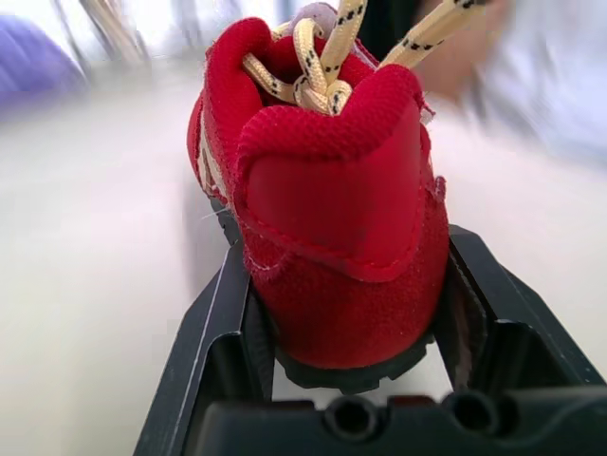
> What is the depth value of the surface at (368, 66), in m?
Around 0.072 meters.
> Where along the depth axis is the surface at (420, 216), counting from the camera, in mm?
I'd estimate 64 millimeters.
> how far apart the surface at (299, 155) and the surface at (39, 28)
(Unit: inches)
Looks like 18.2 inches.
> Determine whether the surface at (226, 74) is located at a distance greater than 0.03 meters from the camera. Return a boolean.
True
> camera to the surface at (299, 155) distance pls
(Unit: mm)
It's roughly 54 millimeters from the lens.
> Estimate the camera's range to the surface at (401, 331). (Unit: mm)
Maybe 71 millimeters.
